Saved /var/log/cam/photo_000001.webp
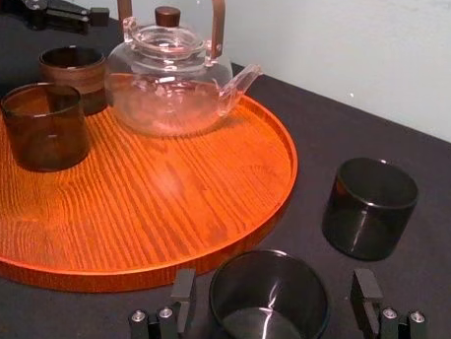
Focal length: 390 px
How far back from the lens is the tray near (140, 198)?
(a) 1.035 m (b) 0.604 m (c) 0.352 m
c
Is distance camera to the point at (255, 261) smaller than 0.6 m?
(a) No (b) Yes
b
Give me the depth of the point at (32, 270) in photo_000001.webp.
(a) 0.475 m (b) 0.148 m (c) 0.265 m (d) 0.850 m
c
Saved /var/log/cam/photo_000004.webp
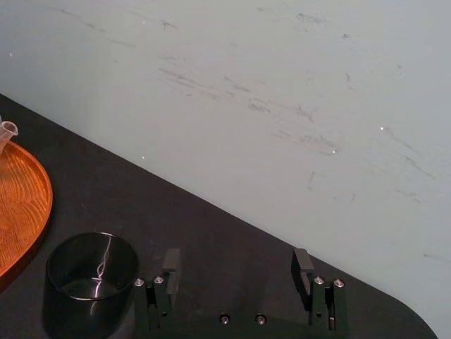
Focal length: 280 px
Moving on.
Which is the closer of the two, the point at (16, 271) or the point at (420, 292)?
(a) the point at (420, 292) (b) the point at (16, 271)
b
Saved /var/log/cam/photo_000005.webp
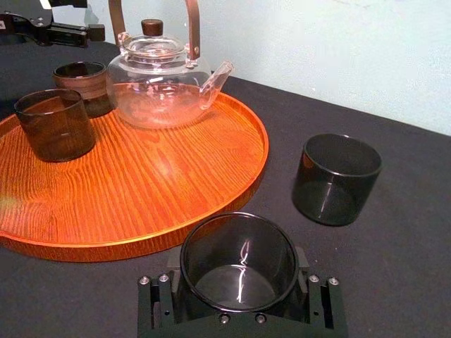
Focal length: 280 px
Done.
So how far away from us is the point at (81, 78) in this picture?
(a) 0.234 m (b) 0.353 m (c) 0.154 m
b
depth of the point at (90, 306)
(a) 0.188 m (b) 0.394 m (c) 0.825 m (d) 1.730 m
a
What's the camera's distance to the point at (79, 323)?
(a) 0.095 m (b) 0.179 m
b
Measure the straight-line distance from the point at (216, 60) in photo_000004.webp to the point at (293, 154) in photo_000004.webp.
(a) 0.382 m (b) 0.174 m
b
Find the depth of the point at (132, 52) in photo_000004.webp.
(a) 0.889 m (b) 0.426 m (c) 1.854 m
b
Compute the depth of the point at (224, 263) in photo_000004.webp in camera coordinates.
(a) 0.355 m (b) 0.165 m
a
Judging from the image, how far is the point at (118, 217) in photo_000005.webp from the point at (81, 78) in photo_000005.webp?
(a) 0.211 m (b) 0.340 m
a
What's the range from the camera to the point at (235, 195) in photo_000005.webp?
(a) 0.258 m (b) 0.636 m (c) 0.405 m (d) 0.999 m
a
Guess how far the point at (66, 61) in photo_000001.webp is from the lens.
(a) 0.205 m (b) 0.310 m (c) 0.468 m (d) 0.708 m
c
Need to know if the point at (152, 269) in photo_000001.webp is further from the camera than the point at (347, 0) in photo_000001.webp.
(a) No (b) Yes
a
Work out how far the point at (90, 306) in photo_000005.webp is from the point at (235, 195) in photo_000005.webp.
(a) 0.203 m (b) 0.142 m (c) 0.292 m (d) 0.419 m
b
